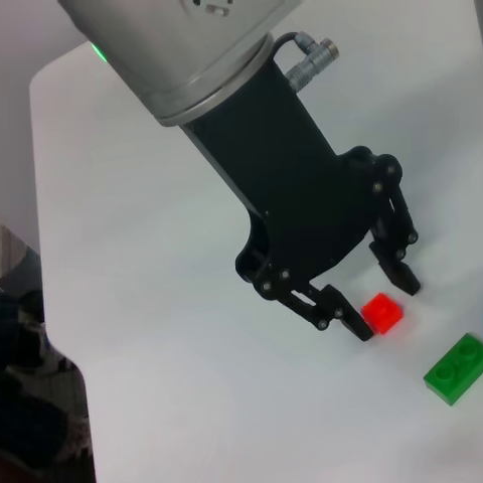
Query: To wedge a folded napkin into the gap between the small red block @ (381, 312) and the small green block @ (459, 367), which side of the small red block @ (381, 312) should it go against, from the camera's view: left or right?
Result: right
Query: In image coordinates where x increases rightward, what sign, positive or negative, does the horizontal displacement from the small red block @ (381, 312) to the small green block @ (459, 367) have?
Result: positive
